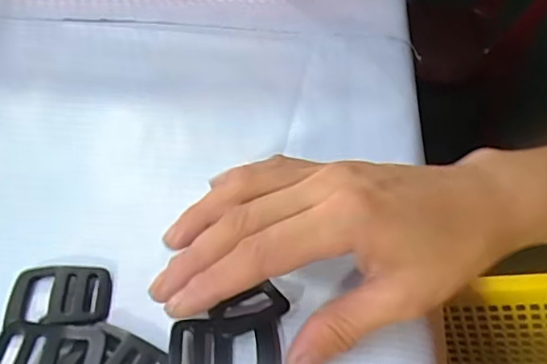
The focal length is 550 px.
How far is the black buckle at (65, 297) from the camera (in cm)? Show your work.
Edge pixels: (8, 297), (112, 293)
Physical span ≈ 4.6 cm
Span in pixels = sqrt((112 - 8)^2 + (297 - 293)^2) = 104 px
Depth = focal length * physical span / span in pixels = 550 * 4.6 / 104 = 24.3 cm
